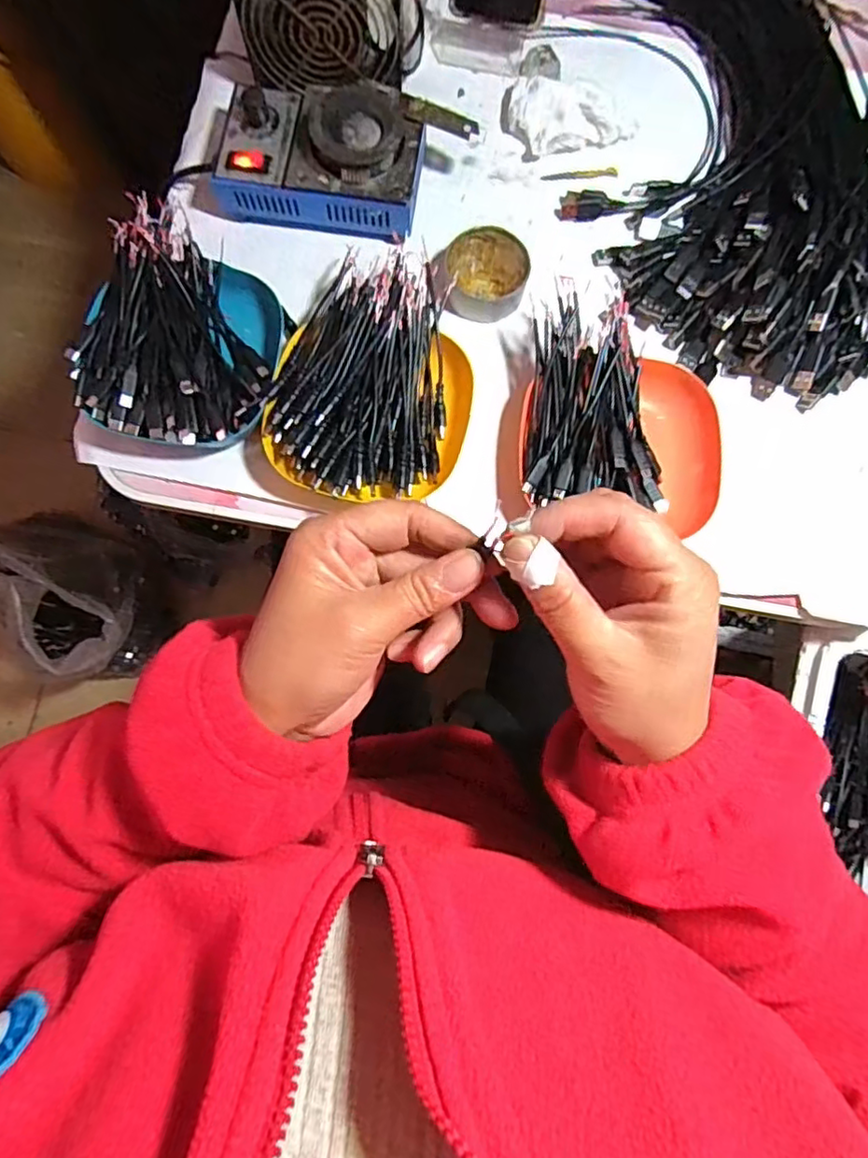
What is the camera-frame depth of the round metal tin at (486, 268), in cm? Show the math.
Opposite edges: (486, 226), (486, 323)
Real size across the line of sight ≈ 7.4 cm
Size in pixels = 323 − 226 = 97 px
Focal length ≈ 620 px
Depth = focal length × real size ÷ size in pixels = 620 × 7.4 ÷ 97 = 47.3 cm
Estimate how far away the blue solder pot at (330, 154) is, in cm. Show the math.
Opposite edges: (214, 164), (422, 164)
Real size across the line of sight ≈ 15.8 cm
Size in pixels = 422 − 214 = 208 px
Depth = focal length × real size ÷ size in pixels = 620 × 15.8 ÷ 208 = 47.1 cm
